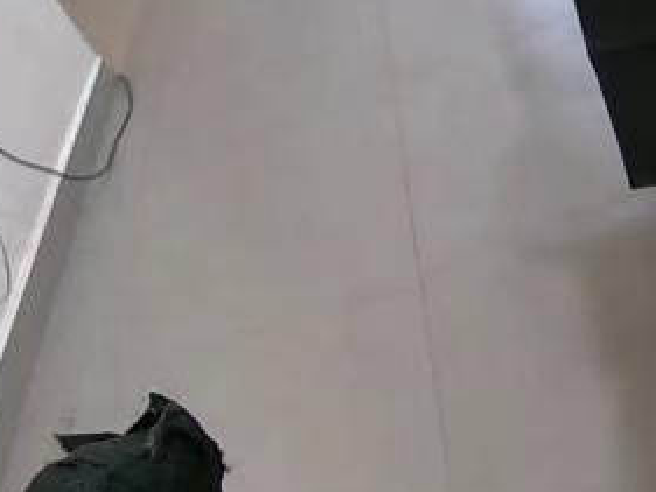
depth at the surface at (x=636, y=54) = 38.0 inches.
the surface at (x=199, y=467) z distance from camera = 3.8 inches.
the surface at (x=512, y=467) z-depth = 38.4 inches.
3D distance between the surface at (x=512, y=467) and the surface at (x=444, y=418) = 4.6 inches.
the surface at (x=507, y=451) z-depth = 39.1 inches.
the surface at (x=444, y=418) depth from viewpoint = 42.0 inches.
